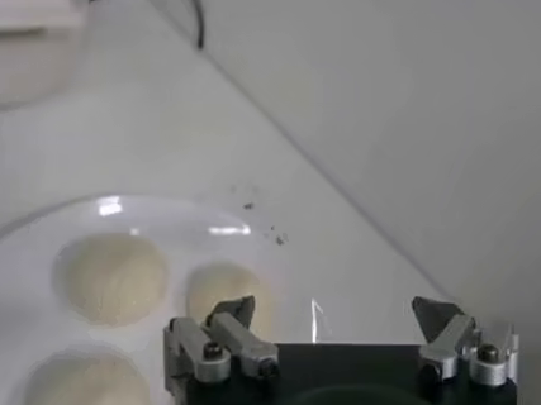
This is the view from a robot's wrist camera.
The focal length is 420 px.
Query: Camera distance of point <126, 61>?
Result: 52.5 centimetres
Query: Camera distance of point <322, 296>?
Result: 46.7 centimetres
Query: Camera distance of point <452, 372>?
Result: 14.0 centimetres
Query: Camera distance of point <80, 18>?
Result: 44.0 centimetres
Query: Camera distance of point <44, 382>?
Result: 32.1 centimetres
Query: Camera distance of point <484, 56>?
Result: 40.2 centimetres
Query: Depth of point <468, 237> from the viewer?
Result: 50.1 centimetres
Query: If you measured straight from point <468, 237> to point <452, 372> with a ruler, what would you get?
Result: 40.7 centimetres
